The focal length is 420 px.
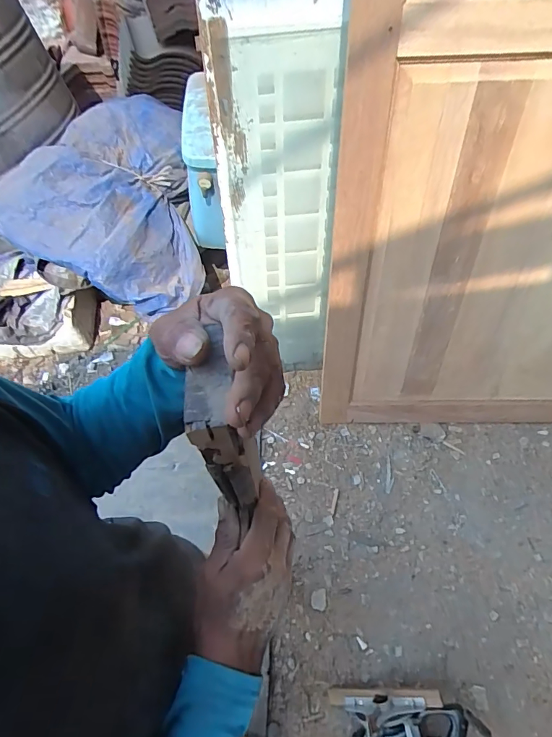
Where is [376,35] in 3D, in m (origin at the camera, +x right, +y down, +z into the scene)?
(0.198, -0.653, 0.839)

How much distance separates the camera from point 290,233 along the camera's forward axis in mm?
1258

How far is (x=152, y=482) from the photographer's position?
1439 millimetres

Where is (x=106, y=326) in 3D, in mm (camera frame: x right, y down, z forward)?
(-727, -179, 1809)

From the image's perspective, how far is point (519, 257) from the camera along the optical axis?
1.124 m

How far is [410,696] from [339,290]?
1055 mm

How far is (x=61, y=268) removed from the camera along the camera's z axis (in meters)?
1.376

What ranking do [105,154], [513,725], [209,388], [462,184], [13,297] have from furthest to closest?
[13,297] → [105,154] → [513,725] → [462,184] → [209,388]

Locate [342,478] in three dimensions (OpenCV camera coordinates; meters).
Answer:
(0.230, 0.383, 1.475)

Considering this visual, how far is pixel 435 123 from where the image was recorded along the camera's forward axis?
0.911 m

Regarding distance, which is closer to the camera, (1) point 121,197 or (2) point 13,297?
(1) point 121,197

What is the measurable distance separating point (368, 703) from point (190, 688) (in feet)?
3.383

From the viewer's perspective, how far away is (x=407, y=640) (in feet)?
4.053

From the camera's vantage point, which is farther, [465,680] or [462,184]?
[465,680]

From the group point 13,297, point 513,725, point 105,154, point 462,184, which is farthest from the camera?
point 13,297

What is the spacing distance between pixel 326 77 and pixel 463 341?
813mm

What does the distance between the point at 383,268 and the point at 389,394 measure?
1.597 ft

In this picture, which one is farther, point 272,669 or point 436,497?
point 436,497

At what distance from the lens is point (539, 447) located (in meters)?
1.520

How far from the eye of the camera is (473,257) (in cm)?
111.7

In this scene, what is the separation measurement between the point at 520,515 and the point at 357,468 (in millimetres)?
545

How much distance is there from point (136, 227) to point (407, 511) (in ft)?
4.200

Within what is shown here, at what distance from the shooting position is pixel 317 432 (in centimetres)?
154.3
